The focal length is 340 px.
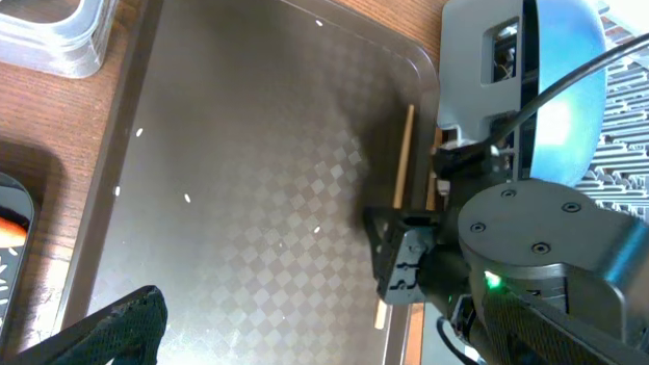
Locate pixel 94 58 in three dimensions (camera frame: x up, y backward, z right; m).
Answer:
(0.085, -0.230, -0.158)

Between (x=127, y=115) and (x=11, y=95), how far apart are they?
2.66 inches

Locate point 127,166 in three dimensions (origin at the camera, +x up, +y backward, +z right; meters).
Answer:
(0.012, -0.252, -0.148)

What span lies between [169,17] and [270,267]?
223mm

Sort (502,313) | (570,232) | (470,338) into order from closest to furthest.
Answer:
(502,313) < (570,232) < (470,338)

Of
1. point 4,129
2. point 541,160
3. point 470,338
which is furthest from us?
point 541,160

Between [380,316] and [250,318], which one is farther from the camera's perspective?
[380,316]

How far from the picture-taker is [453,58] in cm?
37.6

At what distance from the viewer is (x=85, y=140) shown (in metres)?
0.242

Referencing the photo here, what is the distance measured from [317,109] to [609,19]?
372mm

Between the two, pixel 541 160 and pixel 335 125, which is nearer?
pixel 541 160

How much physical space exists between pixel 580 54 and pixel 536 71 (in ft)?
0.121

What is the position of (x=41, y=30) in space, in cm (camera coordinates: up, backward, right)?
(7.4, -16.4, -13.9)

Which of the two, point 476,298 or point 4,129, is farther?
point 4,129

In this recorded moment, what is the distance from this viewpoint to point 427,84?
0.384 metres

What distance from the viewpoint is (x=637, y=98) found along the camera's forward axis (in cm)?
46.9

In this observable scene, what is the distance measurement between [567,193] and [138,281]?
276mm

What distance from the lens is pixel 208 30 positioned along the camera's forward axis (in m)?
0.282

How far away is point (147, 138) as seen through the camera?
25.9 centimetres

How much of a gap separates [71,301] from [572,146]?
392 mm

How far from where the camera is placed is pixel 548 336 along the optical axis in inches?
2.71

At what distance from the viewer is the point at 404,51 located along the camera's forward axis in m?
0.372

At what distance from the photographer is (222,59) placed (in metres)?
0.286
